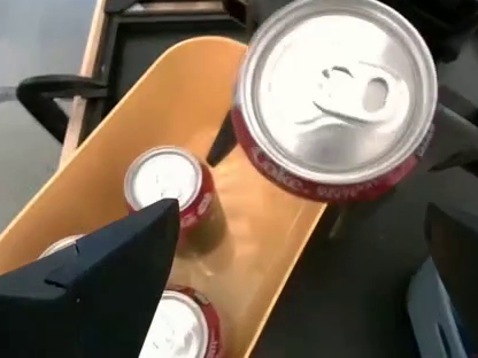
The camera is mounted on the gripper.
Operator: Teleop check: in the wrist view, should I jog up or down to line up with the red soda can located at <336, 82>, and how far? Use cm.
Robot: 3.7 up
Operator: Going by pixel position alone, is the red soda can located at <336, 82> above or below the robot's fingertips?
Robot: above
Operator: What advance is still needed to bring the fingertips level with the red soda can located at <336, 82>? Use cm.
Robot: 2.5
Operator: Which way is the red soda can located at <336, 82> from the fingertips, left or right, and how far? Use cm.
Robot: 1.1 right
